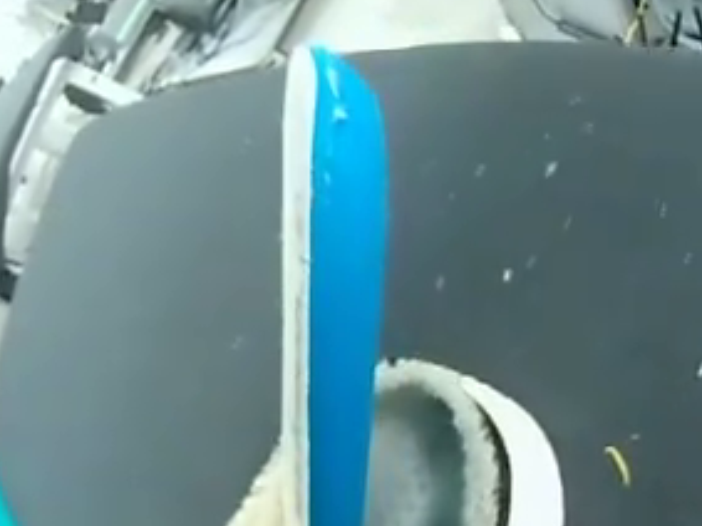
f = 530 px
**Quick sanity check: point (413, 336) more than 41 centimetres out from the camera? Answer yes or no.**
No.

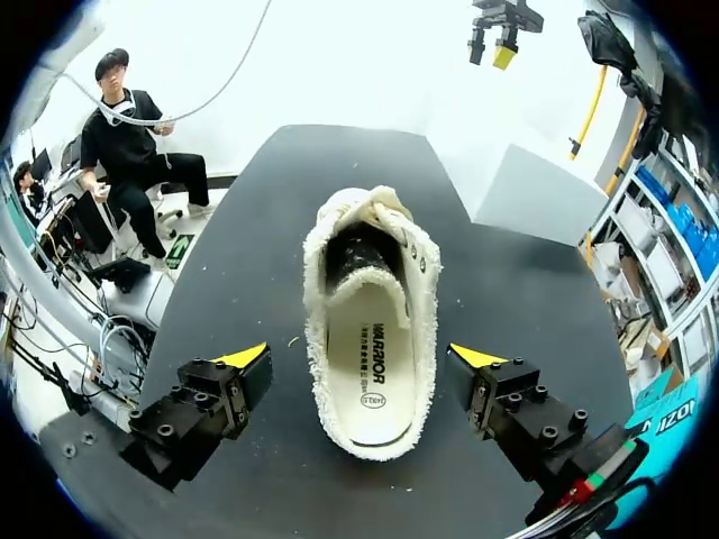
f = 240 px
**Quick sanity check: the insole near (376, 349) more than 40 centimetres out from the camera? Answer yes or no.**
No.

